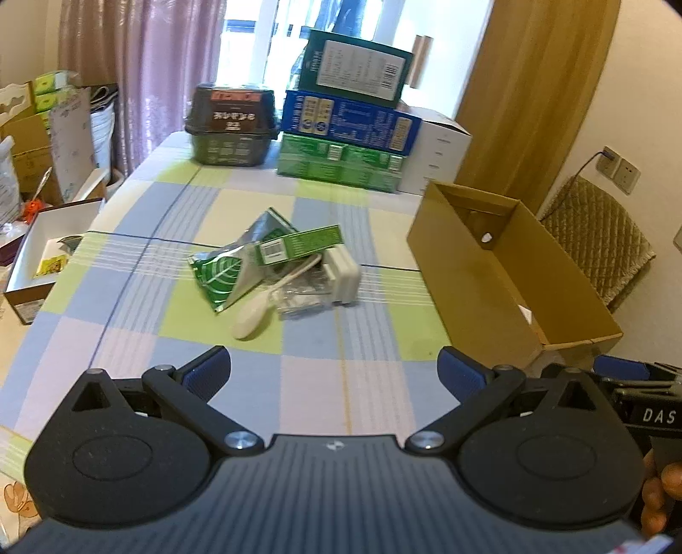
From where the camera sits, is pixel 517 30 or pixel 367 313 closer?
pixel 367 313

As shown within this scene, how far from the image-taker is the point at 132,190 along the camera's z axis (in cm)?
50.9

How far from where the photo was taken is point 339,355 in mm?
366

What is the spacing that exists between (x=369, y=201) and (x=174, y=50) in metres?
1.373

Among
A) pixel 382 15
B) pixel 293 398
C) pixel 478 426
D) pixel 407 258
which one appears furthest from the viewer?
pixel 382 15

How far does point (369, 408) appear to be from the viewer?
0.320 meters

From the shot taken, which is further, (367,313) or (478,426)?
(367,313)

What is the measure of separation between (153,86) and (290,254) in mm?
1539

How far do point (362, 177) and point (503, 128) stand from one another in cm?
52.4

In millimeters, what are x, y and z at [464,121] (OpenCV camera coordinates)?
(367, -432, 782)

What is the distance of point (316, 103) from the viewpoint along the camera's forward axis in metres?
0.556

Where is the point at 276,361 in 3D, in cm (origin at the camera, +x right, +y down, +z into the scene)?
(-6.5, 9.8, 34.2)

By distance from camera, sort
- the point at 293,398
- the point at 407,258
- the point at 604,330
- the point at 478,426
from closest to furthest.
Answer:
the point at 478,426
the point at 293,398
the point at 604,330
the point at 407,258

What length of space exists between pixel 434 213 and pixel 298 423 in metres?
0.360

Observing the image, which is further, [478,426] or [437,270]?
[437,270]

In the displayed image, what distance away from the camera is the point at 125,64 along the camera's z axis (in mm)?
1068

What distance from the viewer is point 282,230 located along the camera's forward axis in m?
0.477

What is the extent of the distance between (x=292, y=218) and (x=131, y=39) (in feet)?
4.769

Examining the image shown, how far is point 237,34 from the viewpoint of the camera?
1.323 m

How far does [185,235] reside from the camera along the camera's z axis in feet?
1.505

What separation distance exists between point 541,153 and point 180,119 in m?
1.653

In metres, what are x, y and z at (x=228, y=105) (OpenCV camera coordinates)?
(-0.209, -0.329, 0.537)

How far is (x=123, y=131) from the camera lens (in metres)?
1.294
